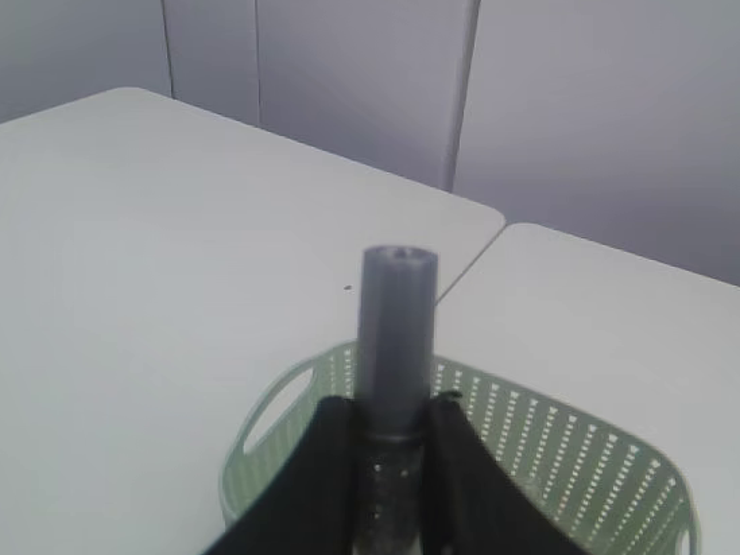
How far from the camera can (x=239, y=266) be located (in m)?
0.631

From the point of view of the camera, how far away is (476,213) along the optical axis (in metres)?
0.753

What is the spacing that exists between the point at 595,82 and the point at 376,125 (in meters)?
0.296

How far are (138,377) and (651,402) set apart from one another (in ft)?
1.276

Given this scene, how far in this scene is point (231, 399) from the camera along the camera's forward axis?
0.486m

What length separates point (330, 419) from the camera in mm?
107

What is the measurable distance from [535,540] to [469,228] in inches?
25.96

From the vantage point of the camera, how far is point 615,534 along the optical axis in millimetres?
374

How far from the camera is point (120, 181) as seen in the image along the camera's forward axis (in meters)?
0.758

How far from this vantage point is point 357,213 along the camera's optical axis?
0.734 m

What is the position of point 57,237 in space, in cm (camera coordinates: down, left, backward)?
(-3.9, 30.3, -65.1)

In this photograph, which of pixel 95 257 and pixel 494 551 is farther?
pixel 95 257

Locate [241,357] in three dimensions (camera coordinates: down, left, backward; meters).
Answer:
(0.063, 0.101, -0.524)

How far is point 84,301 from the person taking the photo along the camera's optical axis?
0.570 metres

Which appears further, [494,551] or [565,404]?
[565,404]

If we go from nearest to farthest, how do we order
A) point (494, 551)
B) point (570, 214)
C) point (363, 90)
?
point (494, 551) < point (570, 214) < point (363, 90)

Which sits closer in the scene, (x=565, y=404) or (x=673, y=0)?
(x=565, y=404)

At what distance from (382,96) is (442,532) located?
820mm

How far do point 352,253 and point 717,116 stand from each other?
0.380 m

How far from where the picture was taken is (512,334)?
570 mm

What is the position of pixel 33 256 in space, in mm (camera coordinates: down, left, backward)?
(-19, 311, -620)

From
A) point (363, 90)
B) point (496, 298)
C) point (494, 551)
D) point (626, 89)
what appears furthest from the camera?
point (363, 90)

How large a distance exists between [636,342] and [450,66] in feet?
1.301
